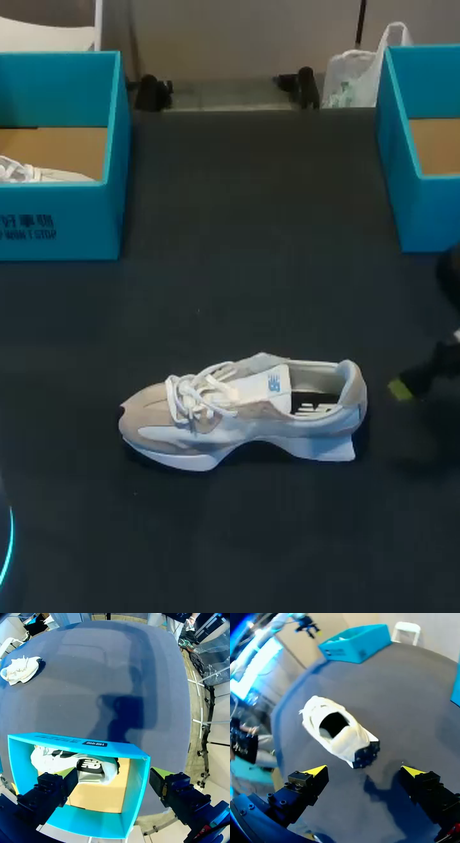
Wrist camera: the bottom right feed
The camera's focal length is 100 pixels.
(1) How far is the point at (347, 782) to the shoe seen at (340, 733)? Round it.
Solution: 6 inches.
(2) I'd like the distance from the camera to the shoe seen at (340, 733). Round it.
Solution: 6 inches.
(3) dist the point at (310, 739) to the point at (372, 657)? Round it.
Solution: 18 inches.
